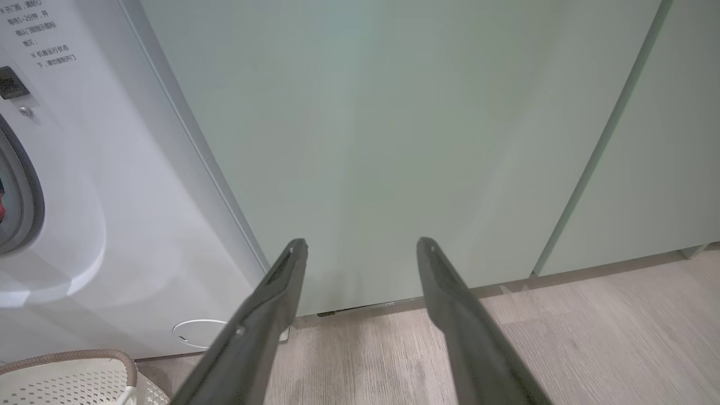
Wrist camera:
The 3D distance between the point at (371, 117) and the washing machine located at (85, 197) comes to 12.2 inches.
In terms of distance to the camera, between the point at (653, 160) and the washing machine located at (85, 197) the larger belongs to the point at (653, 160).
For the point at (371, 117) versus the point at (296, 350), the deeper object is the point at (296, 350).
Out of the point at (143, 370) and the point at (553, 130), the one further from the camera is the point at (143, 370).
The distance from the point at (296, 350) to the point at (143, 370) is 12.2 inches.
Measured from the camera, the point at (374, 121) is 10.4 inches away.
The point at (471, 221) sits 14.8 inches from the camera.
